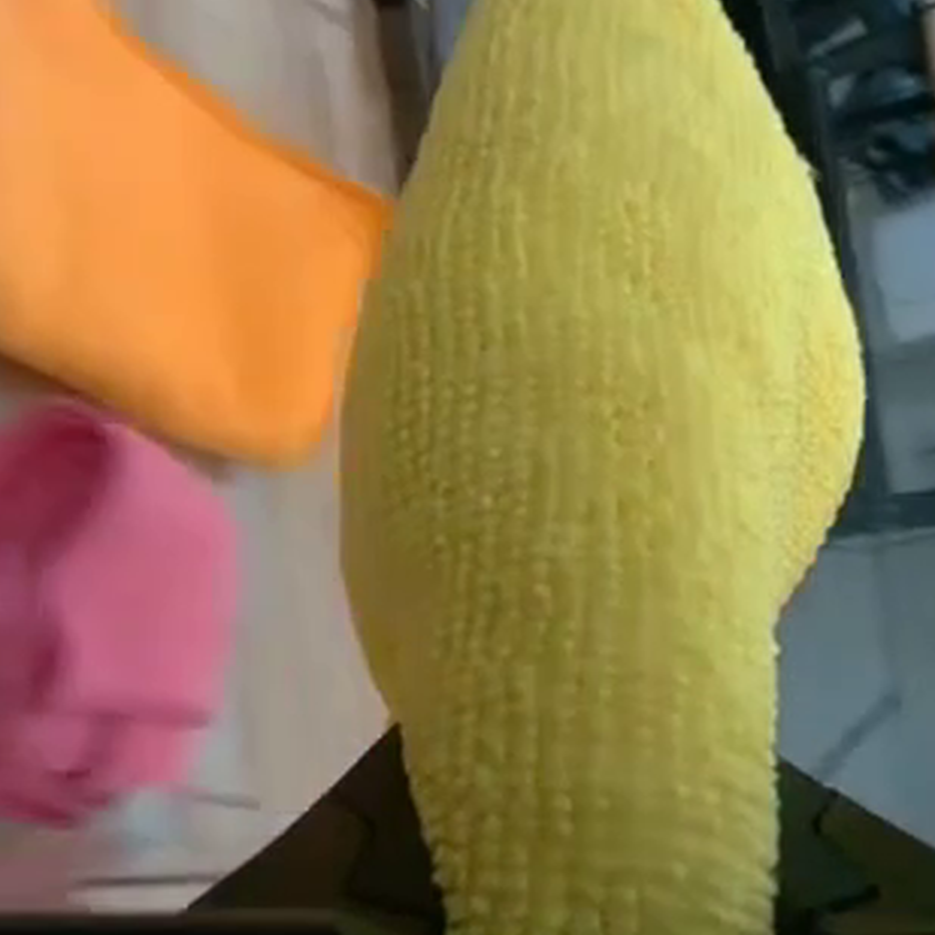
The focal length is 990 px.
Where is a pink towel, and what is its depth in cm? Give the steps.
Location: (49, 612)
Edges: (24, 822), (76, 408)
Apparent span = sqrt((76 - 24)**2 + (822 - 408)**2) = 417 px
Physical span ~ 10.2 cm
Depth = focal length * physical span / apparent span = 990 * 10.2 / 417 = 24.2 cm
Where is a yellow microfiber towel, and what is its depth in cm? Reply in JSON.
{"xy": [603, 397], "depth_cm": 7.8}
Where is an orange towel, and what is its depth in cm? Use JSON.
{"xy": [146, 249], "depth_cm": 28.2}
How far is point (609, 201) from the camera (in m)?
0.087
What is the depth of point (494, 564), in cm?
7.5
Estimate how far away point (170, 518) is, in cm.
25.1
